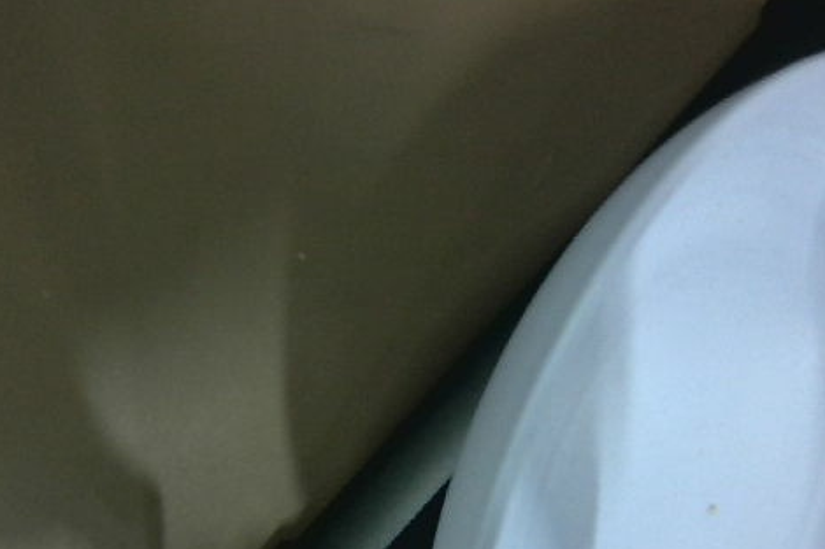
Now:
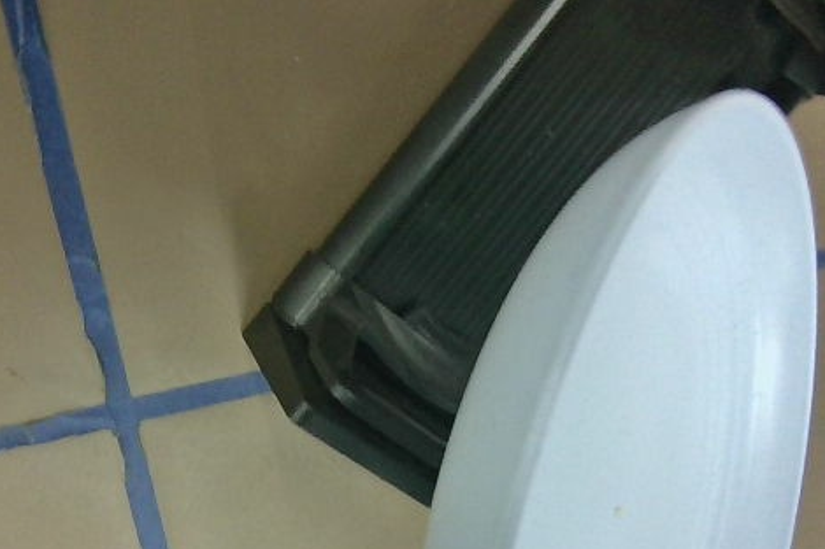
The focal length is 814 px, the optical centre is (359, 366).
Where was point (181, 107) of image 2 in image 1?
[96, 346]
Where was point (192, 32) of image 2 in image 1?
[126, 221]
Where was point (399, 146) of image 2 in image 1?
[439, 386]
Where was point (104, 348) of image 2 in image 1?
out of view
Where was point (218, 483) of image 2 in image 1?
out of view
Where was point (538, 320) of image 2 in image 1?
moved
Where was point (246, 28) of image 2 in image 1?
[224, 216]
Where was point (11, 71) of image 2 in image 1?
out of view
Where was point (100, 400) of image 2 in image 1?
out of view
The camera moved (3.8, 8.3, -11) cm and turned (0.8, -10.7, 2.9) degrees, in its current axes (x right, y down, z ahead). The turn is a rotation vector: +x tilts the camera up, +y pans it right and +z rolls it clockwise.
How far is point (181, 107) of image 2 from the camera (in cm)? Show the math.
Same point in image 1: (96, 346)
Lens distortion: small
Without the rotation = (96, 346) rotated by (-0.8, 10.7, -2.9) degrees = (256, 367)
Shift in y = 367 - 107 = 260 px
Pixels from centre = 367 - 366 = 1 px
Depth = (focal length * move down - pixels from centre * move ahead) / shift = (814 * 8.3 - 1 * (-11)) / 260 = (6756.2 - (-11)) / 260 = 6767.2 / 260 = 26.0 cm
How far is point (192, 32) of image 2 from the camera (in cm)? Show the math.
Same point in image 1: (126, 221)
Lens distortion: small
Without the rotation = (126, 221) rotated by (-0.8, 10.7, -2.9) degrees = (278, 245)
Shift in y = 245 - 32 = 213 px
Pixels from centre = 245 - 366 = -121 px
Depth = (focal length * move down - pixels from centre * move ahead) / shift = (814 * 8.3 - (-121) * (-11)) / 213 = (6756.2 - 1331) / 213 = 5425.2 / 213 = 25.5 cm
